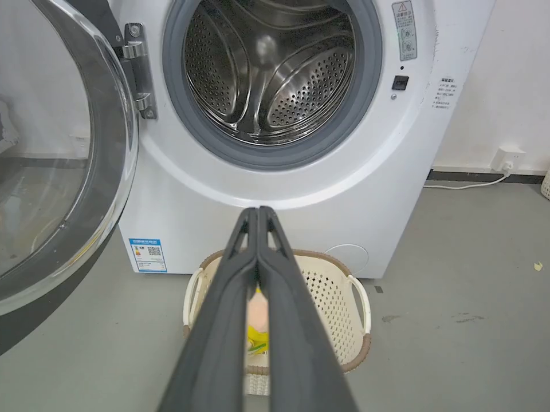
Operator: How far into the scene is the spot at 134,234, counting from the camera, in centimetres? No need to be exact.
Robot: Roughly 58 centimetres.
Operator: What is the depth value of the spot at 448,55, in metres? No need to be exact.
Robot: 0.40 metres from the camera.
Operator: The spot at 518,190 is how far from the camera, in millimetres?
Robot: 1140 millimetres or so.
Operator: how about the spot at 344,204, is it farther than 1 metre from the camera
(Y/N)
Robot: N
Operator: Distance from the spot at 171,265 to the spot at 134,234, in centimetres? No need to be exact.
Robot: Estimated: 11 centimetres.
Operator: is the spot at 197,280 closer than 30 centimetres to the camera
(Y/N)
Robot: N
